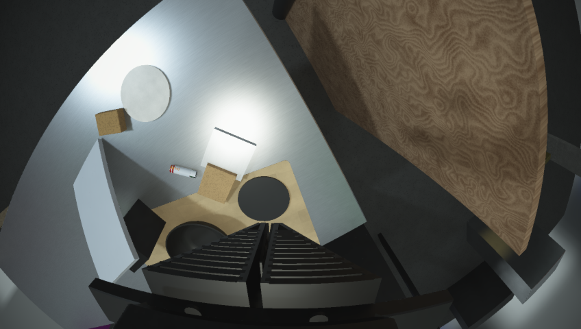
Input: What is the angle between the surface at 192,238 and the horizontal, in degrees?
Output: 2
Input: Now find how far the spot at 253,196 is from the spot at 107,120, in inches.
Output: 12.1
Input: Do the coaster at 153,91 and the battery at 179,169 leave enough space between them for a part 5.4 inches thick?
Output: No.
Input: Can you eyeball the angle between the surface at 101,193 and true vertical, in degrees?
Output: 51
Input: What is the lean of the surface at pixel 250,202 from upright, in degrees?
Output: 90
